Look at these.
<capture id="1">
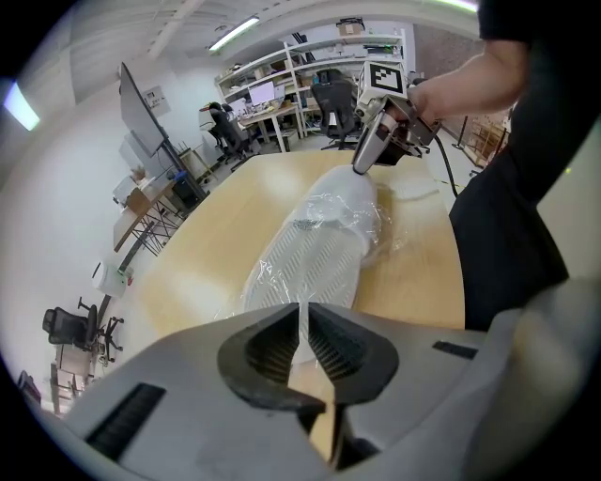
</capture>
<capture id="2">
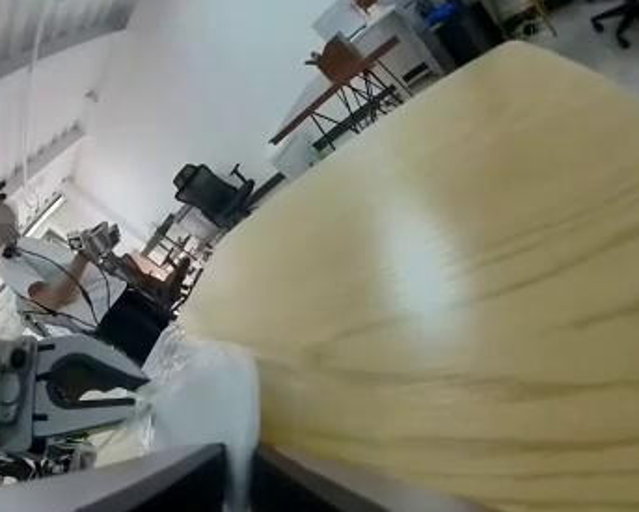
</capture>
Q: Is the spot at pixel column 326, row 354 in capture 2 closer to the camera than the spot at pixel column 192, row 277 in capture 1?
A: yes
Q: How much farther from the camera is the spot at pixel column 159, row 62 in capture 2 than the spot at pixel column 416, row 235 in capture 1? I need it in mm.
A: 2657
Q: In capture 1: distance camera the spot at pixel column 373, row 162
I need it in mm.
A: 199
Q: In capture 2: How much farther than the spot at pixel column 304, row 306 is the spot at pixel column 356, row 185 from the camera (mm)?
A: 85
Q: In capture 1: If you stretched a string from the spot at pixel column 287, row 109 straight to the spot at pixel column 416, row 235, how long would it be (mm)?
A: 2859
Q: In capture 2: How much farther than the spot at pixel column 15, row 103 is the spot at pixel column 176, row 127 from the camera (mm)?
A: 1647
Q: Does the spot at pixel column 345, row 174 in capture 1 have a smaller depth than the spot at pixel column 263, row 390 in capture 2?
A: no
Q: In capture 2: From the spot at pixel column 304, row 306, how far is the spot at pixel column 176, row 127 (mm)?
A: 4129
